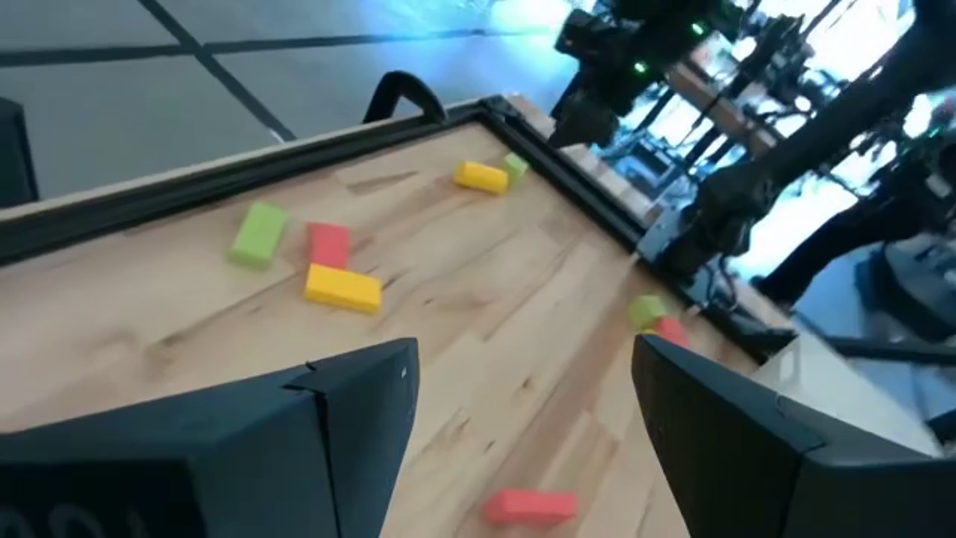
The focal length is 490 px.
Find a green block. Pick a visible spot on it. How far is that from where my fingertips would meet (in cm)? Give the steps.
Where the fingertips would meet: at (527, 359), depth ≈ 11.0 cm
Green block: at (260, 230), depth ≈ 39.7 cm
Forward = object depth - fingertip depth = 39.7 - 11.0 = 28.7 cm
Right of the fingertips ≈ -19.3 cm
Down from the fingertips ≈ -5.5 cm
Straight-line distance = √(forward² + right² + down²) = √(28.7² + (-19.3)² + (-5.5)²) = 35.0 cm
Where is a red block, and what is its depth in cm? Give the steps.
Position in the image: (519, 507)
Opposite edges: (484, 508), (575, 508)
Span in pixels = 575 - 484 = 91 px
Actual span ≈ 6.7 cm
Depth = focal length · actual span / span in pixels = 490 · 6.7 / 91 = 36.1 cm
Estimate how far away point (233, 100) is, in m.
1.82
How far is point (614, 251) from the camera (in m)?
0.67
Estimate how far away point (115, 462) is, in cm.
3.6
